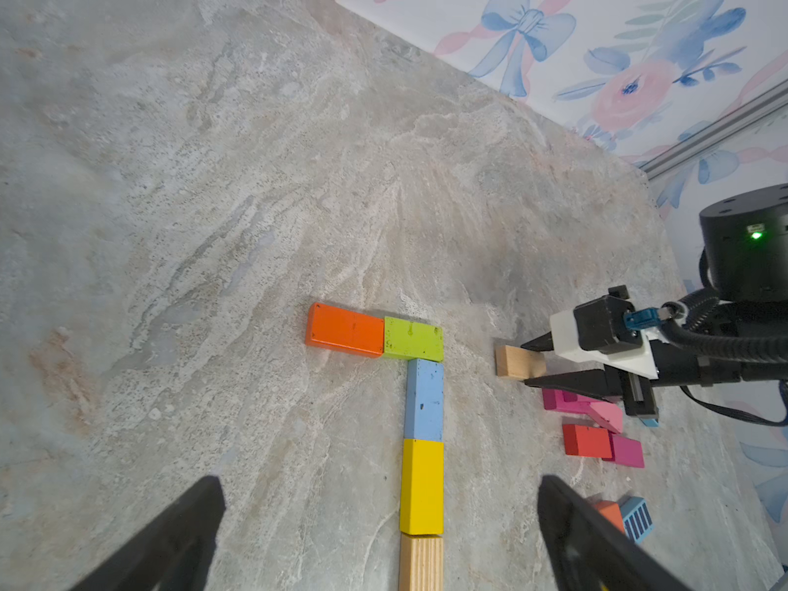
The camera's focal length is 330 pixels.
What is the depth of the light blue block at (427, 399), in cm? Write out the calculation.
True span ≈ 3.1 cm
Edges: (406, 399), (442, 400)
Span in the image = √((442 − 406)² + (400 − 399)²) = 36 px
Depth = focal length × true span / span in the image = 330 × 3.1 / 36 = 28.4 cm
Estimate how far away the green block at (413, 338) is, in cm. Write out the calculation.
True span ≈ 3.0 cm
Edges: (412, 358), (415, 322)
Span in the image = √((415 − 412)² + (358 − 322)²) = 36 px
Depth = focal length × true span / span in the image = 330 × 3.0 / 36 = 27.5 cm
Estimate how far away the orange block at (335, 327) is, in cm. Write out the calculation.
True span ≈ 6.2 cm
Edges: (308, 322), (384, 337)
Span in the image = √((384 − 308)² + (337 − 322)²) = 77 px
Depth = focal length × true span / span in the image = 330 × 6.2 / 77 = 26.6 cm
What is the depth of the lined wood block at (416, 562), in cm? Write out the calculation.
True span ≈ 3.2 cm
Edges: (399, 562), (443, 562)
Span in the image = 443 − 399 = 44 px
Depth = focal length × true span / span in the image = 330 × 3.2 / 44 = 24.0 cm
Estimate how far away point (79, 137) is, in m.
0.221
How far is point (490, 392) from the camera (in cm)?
32.9
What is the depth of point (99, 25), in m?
0.249
